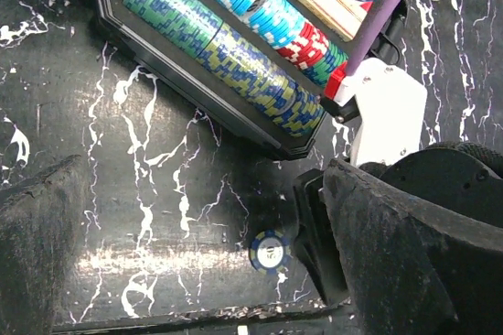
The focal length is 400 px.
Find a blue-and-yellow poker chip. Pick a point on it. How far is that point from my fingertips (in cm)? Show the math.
Where the fingertips would meet: pixel (204, 166), depth ≈ 14.9 cm
Blue-and-yellow poker chip: pixel (270, 248), depth ≈ 36.7 cm
Forward = object depth - fingertip depth = 36.7 - 14.9 = 21.8 cm
Right of the fingertips ≈ 5.8 cm
Down from the fingertips ≈ 10.2 cm
Distance = sqrt(forward^2 + right^2 + down^2) = sqrt(21.8^2 + 5.8^2 + 10.2^2) = 24.8 cm
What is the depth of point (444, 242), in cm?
7.4
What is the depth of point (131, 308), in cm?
32.0
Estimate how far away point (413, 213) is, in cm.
9.0
